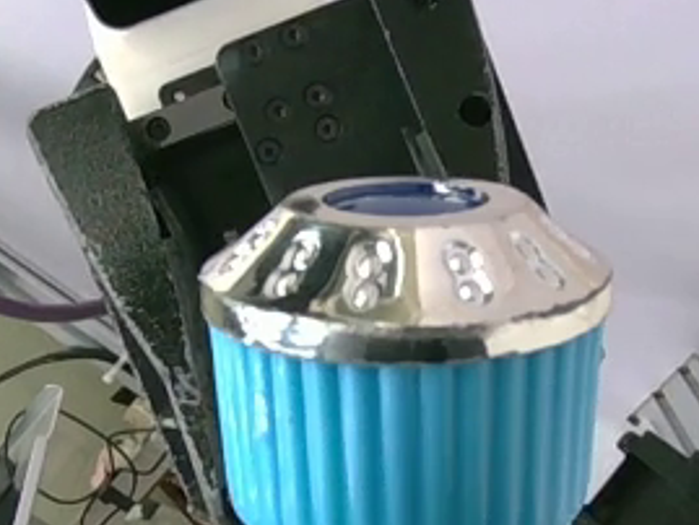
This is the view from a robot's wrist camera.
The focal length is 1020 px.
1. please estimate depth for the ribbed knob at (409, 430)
7.2 cm
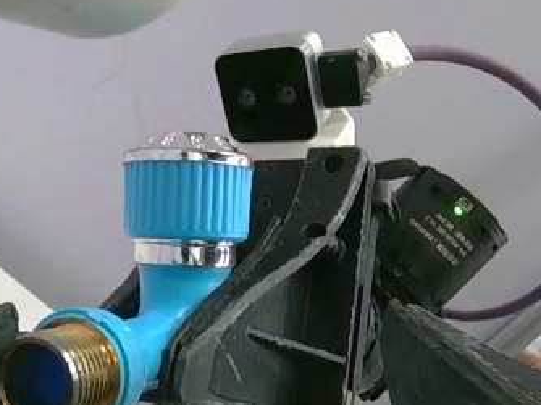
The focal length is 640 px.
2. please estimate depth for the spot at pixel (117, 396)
12.9 cm
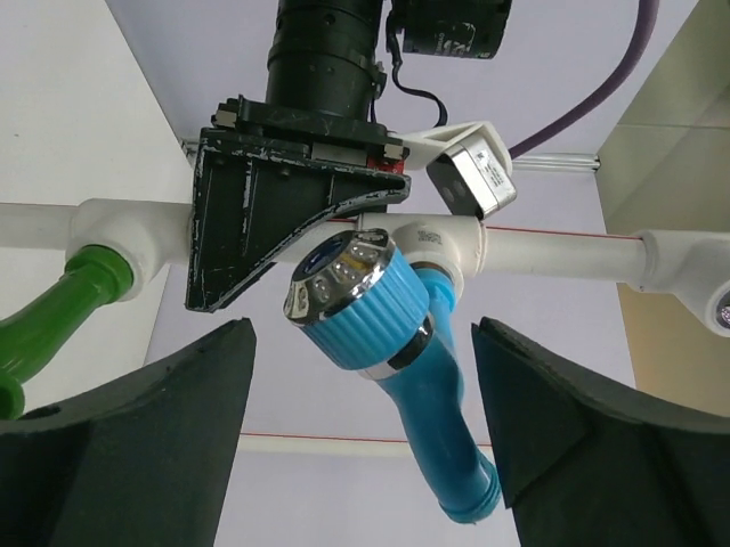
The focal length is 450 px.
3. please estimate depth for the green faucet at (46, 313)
17.1 cm
